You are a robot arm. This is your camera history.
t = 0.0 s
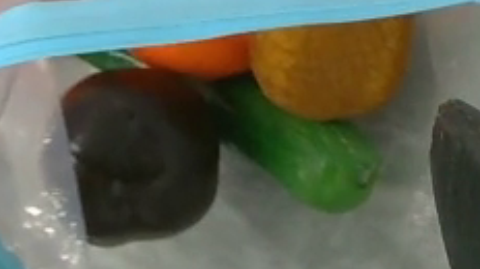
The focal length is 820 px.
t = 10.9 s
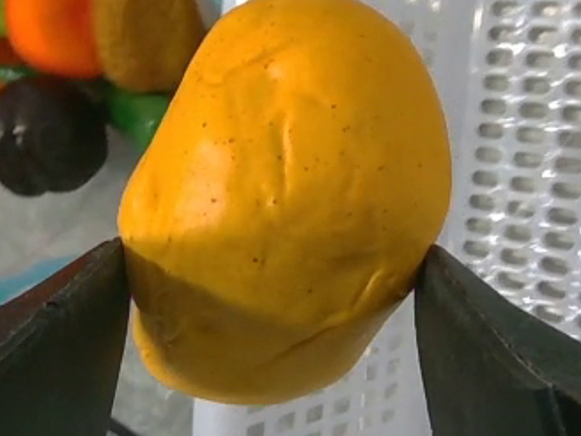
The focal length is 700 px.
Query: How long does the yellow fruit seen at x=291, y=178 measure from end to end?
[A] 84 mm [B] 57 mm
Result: A
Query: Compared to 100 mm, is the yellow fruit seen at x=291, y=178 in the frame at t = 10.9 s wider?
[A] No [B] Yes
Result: A
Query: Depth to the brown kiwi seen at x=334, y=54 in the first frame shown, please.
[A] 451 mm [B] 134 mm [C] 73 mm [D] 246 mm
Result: D
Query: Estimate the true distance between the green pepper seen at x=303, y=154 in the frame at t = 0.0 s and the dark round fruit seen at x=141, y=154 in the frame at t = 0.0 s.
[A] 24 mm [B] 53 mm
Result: B
